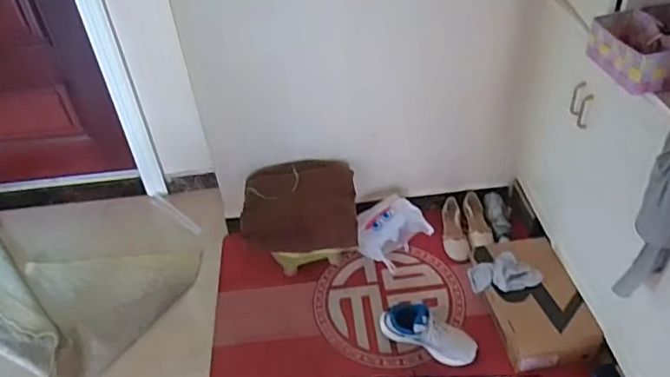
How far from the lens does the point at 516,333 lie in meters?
1.577

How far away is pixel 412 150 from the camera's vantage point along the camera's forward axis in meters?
2.092

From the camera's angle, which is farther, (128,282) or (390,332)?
(128,282)

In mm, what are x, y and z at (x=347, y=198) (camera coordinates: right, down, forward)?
(42, 34, 1841)

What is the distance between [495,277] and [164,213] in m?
1.354

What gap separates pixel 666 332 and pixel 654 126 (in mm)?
480

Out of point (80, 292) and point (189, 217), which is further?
point (189, 217)

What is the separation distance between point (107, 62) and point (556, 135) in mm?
1588

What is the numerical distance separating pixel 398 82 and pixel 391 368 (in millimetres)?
987

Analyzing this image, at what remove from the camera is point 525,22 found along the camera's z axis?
1.835 metres

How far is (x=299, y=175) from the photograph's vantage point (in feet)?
6.196

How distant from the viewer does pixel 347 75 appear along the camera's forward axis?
1932 mm

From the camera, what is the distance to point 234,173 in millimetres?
1977

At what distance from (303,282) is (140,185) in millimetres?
961

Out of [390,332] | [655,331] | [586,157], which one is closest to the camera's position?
[655,331]

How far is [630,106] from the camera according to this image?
133.7 centimetres

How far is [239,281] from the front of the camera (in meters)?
1.923

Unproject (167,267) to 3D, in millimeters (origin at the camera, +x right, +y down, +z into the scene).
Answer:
(-625, 297, 2048)

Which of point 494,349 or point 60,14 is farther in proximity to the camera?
point 60,14

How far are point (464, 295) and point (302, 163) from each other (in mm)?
713

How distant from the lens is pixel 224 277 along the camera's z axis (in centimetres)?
195.5

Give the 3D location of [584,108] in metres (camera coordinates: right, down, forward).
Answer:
(0.673, -0.217, 1.478)

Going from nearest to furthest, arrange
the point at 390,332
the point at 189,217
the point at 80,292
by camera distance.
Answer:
the point at 390,332, the point at 80,292, the point at 189,217
